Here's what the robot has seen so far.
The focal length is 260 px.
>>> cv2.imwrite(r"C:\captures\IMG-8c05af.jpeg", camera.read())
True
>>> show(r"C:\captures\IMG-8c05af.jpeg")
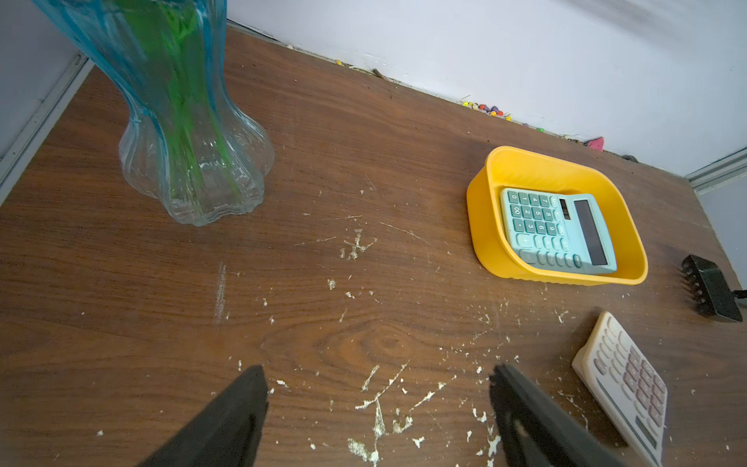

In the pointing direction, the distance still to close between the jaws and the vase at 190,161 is 0.132 m.
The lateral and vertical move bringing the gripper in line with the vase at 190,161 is 0.137 m left and 0.043 m up.
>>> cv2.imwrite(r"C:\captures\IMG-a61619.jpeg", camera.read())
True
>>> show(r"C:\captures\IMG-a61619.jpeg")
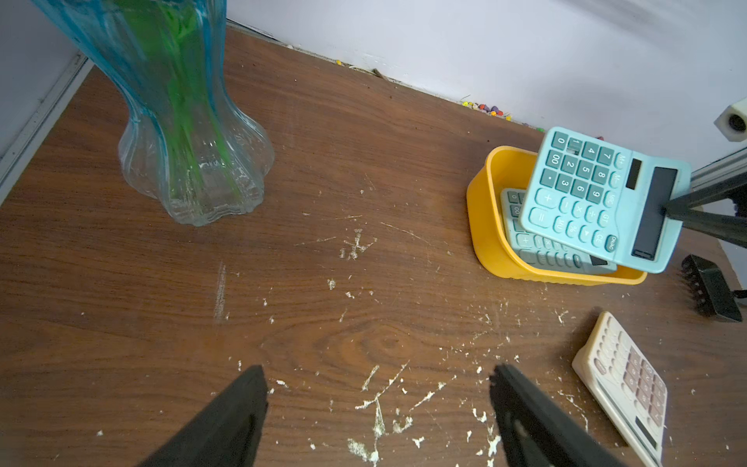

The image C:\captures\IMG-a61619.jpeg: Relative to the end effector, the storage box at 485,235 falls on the right.
